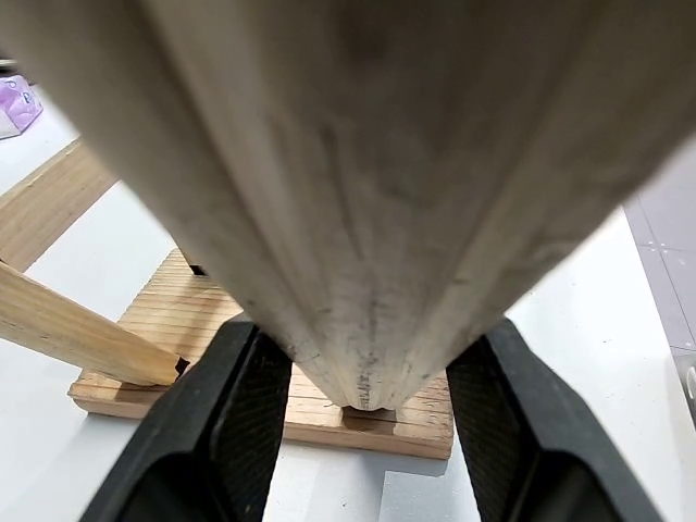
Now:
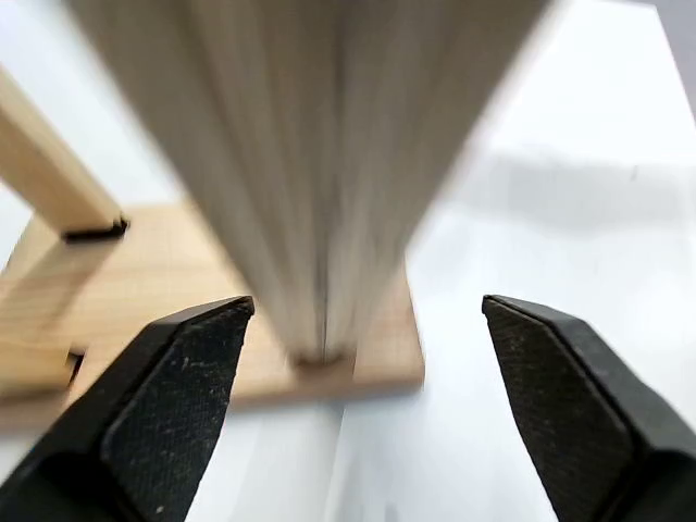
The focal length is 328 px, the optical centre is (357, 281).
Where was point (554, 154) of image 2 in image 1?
hidden
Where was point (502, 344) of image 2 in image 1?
on the gripper
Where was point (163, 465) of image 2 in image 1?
on the gripper
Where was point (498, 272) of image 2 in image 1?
hidden
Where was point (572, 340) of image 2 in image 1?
on the gripper
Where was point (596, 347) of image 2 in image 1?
on the gripper
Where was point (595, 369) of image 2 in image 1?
on the gripper
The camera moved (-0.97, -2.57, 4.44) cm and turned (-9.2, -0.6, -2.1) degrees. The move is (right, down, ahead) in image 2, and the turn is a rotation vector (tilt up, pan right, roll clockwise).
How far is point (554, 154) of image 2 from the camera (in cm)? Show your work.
In image 1: hidden, so can't triangulate
Depth by eye ≈ 26.8 cm
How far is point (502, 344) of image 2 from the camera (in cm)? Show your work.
In image 1: it moves with the camera, so can't triangulate
Depth by eye ≈ 8.8 cm
